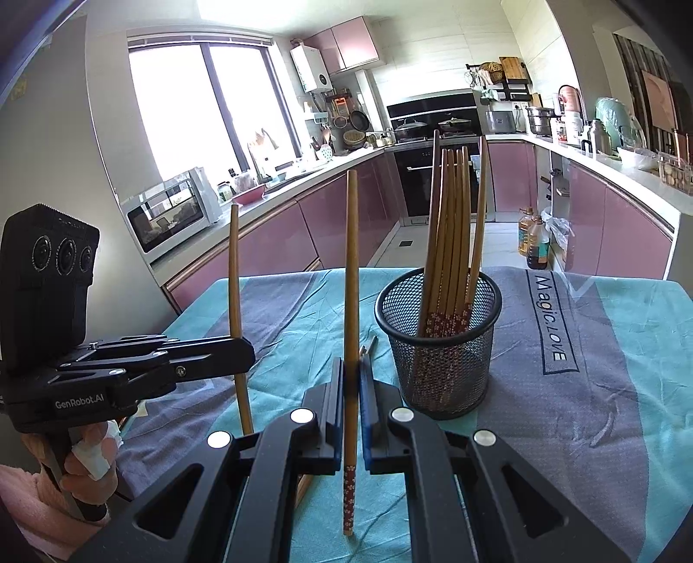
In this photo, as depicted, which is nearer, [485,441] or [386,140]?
[485,441]

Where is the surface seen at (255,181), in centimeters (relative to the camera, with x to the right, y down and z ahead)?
(-58.0, -74.4, 147.5)

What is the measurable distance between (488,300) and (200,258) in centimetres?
81.8

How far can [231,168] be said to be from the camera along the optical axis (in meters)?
1.517

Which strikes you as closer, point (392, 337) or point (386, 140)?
point (392, 337)

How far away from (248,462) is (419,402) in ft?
0.533

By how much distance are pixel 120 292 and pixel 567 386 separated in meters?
0.773

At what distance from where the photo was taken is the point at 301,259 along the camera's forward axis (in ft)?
3.875

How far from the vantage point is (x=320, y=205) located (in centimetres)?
130.6

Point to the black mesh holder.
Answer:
(438, 347)

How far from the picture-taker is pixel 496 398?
0.188 m

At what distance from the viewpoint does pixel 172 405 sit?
0.922ft

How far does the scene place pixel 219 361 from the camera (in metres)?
0.118

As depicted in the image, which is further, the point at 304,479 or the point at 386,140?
the point at 386,140

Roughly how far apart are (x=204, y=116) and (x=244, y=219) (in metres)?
1.143

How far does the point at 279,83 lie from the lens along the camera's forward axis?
173.7 centimetres

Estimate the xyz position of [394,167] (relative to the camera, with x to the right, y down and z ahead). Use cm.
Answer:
(40.6, -116.6, 211.6)

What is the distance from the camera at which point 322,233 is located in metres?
1.318
